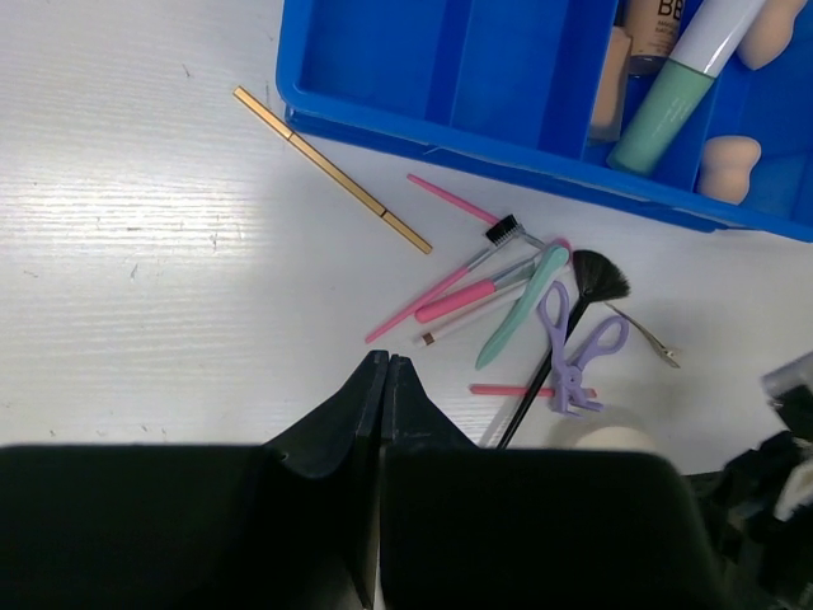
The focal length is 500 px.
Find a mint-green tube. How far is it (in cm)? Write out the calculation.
Position in the image: (678, 89)
Endpoints: (639, 108), (677, 131)
Size in pixels = sqrt((677 - 639)**2 + (131 - 108)**2) = 44 px
Actual size ~ 2.8 cm
Distance = focal length * actual size / size in pixels = 500 * 2.8 / 44 = 31.8 cm
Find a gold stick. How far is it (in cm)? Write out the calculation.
Position in the image: (241, 94)
Endpoints: (235, 89), (429, 252)
Size in pixels = sqrt((429 - 235)**2 + (252 - 89)**2) = 253 px
Actual size ~ 15.4 cm
Distance = focal length * actual size / size in pixels = 500 * 15.4 / 253 = 30.4 cm
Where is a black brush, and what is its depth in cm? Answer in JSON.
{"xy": [602, 282], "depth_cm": 37.3}
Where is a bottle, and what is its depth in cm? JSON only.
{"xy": [653, 19], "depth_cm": 31.1}
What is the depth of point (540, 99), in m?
0.335
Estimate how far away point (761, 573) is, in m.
0.246
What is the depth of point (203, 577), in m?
0.029
